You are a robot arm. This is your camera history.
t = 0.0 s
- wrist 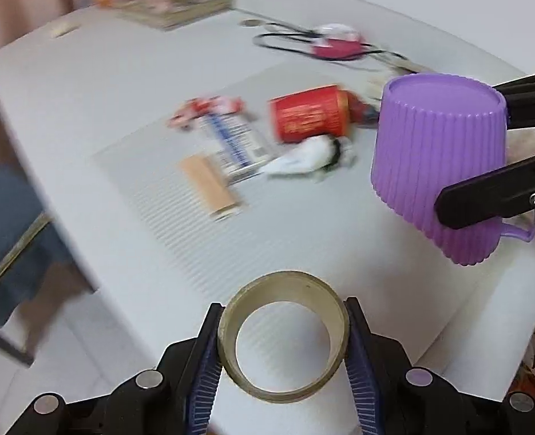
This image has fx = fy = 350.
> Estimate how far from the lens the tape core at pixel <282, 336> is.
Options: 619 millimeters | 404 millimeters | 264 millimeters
264 millimeters
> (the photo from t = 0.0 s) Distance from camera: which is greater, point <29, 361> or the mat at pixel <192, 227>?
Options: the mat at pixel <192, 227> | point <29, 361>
point <29, 361>
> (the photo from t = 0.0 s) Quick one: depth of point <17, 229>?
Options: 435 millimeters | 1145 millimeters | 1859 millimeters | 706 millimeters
706 millimeters
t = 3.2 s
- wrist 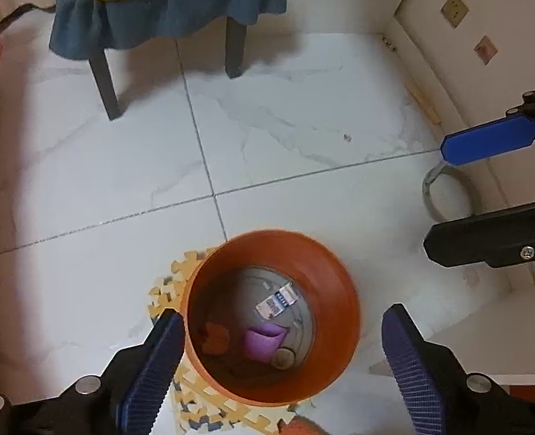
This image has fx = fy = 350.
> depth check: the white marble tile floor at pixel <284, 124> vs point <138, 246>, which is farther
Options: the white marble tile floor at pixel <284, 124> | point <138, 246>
the white marble tile floor at pixel <284, 124>
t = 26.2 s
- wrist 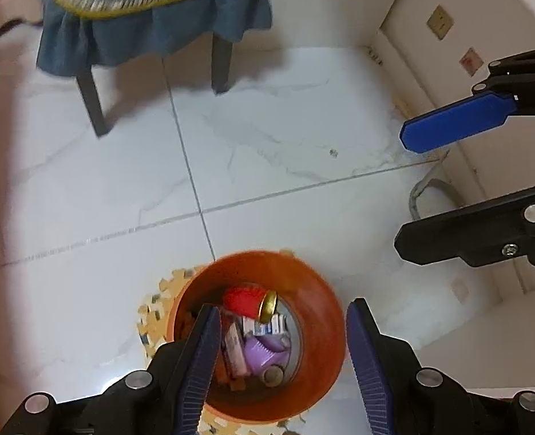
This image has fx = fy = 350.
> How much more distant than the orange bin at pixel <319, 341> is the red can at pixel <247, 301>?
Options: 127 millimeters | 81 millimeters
81 millimeters
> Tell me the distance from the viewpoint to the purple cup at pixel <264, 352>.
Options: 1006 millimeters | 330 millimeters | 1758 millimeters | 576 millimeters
576 millimeters
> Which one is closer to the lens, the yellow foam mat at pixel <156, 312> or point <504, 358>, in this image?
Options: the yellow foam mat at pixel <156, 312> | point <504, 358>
point <504, 358>
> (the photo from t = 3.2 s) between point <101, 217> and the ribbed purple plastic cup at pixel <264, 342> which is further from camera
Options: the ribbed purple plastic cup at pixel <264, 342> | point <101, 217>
point <101, 217>
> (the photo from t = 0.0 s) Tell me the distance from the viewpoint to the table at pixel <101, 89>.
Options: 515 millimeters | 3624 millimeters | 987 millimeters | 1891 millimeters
515 millimeters
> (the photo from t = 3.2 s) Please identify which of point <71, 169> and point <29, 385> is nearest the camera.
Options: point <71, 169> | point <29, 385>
point <29, 385>
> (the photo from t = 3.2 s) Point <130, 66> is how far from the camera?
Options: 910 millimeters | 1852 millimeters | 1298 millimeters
910 millimeters
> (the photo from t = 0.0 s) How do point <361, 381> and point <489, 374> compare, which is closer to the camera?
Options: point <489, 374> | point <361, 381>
point <361, 381>
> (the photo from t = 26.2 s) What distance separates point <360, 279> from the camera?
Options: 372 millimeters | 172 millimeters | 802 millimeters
802 millimeters
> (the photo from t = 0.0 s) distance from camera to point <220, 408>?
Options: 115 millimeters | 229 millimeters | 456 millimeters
229 millimeters
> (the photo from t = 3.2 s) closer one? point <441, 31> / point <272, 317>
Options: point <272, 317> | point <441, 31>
point <272, 317>
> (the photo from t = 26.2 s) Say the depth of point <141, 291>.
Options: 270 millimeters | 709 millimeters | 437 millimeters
709 millimeters
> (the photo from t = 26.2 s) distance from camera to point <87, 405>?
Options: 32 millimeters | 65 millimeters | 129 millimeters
65 millimeters
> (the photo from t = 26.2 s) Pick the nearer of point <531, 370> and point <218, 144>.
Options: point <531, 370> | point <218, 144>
point <531, 370>
